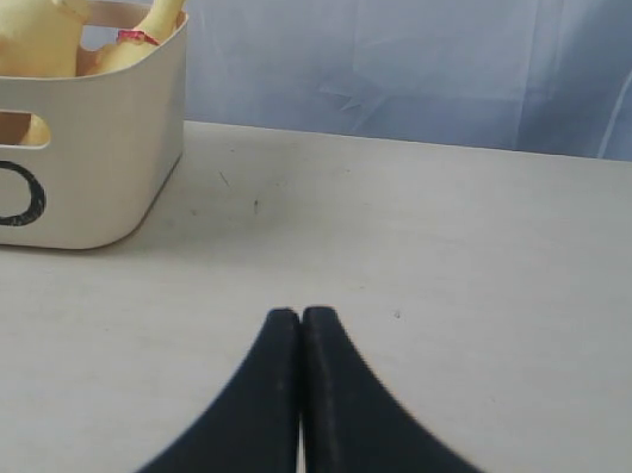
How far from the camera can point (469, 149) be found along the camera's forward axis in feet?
2.241

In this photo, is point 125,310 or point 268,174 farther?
point 268,174

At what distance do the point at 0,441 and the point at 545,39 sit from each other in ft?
2.237

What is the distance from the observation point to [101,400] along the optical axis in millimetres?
346

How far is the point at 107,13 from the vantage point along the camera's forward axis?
0.579 meters

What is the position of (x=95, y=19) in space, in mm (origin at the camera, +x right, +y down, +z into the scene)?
(-224, -221, 583)

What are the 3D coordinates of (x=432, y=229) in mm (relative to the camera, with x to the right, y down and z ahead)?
(104, -7, 531)

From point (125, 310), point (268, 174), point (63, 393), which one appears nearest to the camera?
point (63, 393)

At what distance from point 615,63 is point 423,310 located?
47.2 centimetres

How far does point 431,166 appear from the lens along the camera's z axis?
0.640 metres

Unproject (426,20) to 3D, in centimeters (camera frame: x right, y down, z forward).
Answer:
(13.5, -26.5, 70.9)

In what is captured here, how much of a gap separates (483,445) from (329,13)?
55.1cm

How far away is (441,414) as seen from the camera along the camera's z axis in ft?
1.176

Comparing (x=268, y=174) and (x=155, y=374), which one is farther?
(x=268, y=174)

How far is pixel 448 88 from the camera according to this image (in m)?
0.751

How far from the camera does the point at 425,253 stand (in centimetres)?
49.7

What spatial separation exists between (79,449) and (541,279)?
1.157 ft

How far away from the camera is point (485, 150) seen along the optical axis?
68.3 cm

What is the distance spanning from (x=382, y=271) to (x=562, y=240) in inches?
6.95

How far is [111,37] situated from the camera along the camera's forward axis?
2.023ft

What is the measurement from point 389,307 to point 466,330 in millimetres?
55

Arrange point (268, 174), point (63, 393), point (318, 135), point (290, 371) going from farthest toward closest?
point (318, 135), point (268, 174), point (63, 393), point (290, 371)

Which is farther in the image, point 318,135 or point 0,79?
point 318,135
